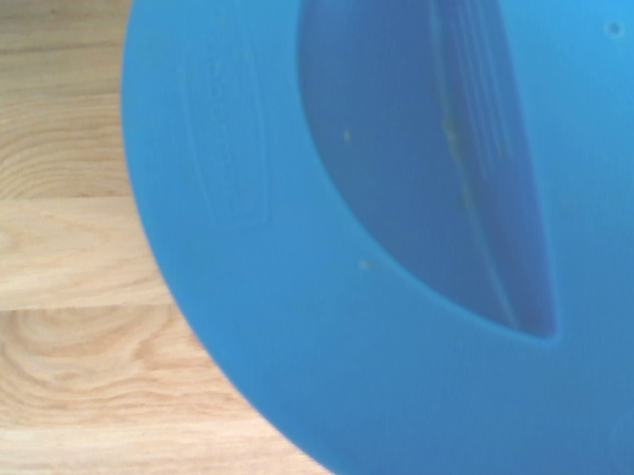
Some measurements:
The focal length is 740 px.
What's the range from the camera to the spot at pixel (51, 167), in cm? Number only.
35.2
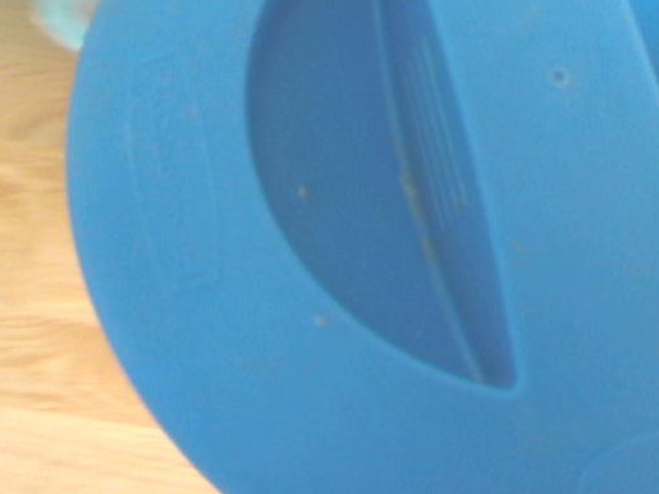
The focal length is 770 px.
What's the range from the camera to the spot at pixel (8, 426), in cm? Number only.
42.8
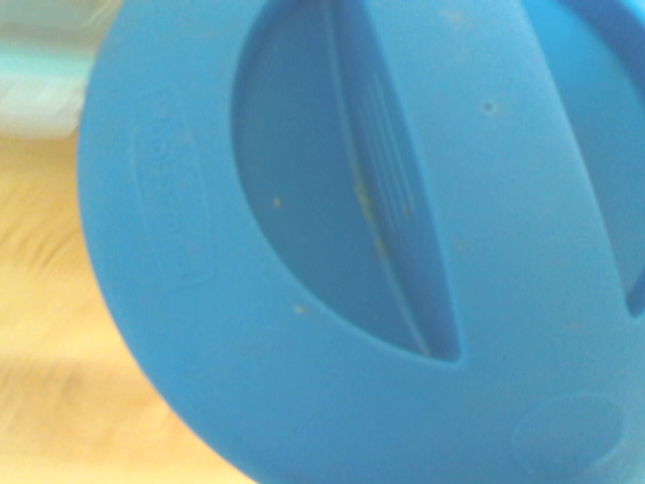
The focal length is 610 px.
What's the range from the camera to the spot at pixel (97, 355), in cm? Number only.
35.4
